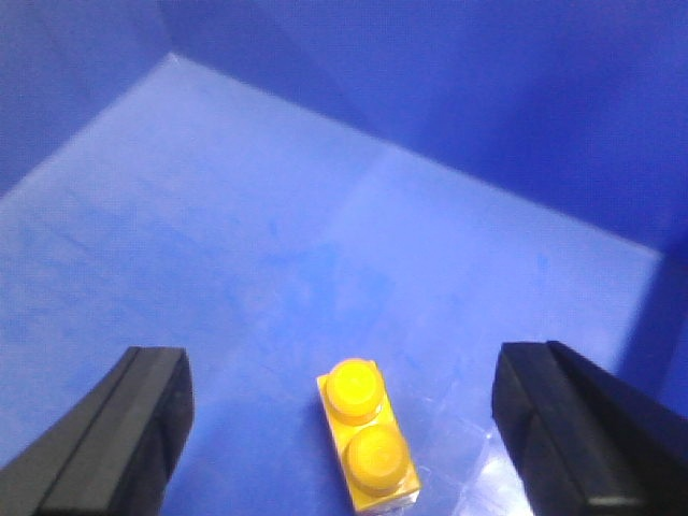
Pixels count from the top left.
What is the true 3D distance from the yellow studded brick located at 366,445 to the bin floor located at 270,215? 0.18 meters
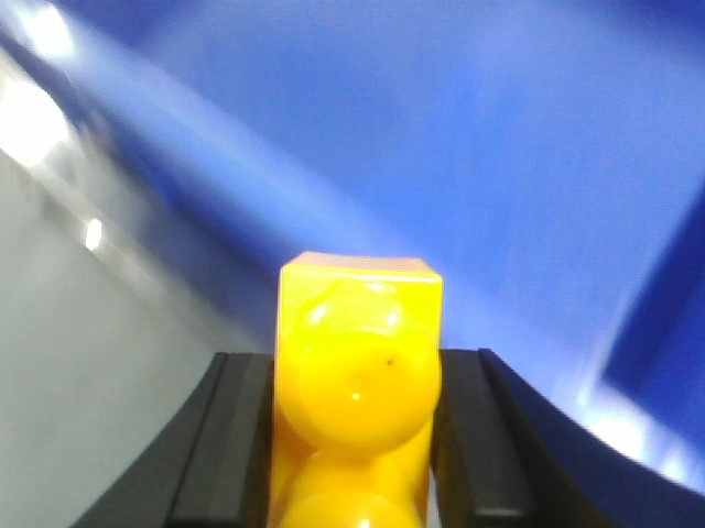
What is the true 3D distance from the yellow brick located at 358,364 to point 576,286? 0.28 meters
